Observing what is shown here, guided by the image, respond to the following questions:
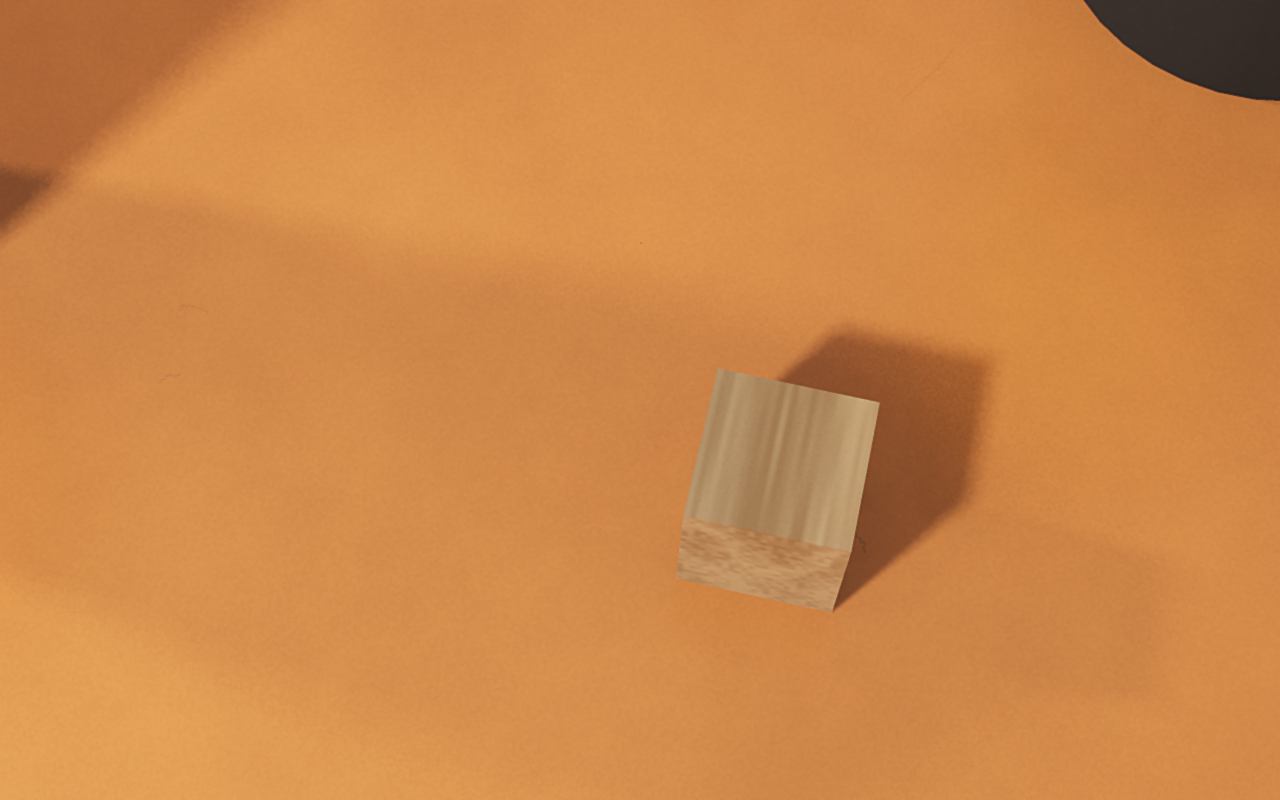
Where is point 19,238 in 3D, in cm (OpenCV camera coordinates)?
(-10.9, -2.8, 34.7)

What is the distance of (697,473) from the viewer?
0.991 ft

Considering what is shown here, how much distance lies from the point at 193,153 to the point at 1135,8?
0.174m

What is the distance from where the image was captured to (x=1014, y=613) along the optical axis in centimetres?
32.1

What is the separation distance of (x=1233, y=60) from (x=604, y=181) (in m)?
0.117

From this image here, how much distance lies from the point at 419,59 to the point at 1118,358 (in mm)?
138

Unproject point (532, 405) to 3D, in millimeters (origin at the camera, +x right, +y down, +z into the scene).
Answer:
(-18, 1, 335)

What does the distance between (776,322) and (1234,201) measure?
88 millimetres

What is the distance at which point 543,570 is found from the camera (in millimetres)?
322

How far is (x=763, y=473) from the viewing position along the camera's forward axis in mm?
302

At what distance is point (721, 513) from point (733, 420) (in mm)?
16

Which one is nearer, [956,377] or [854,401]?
[854,401]

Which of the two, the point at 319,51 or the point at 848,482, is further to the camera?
the point at 319,51

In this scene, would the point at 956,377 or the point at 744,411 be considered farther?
the point at 956,377

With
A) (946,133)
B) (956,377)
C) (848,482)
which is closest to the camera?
(848,482)

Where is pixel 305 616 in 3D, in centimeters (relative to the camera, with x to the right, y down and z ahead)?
(-5.4, 3.5, 31.7)

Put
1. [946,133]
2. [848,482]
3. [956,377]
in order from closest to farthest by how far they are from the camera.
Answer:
[848,482]
[956,377]
[946,133]

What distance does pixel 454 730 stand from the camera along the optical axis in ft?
1.015

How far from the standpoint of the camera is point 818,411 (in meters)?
0.307

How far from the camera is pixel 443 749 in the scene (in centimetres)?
30.8

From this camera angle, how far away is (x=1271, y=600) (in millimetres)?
323

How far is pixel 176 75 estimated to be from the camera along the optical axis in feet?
1.194
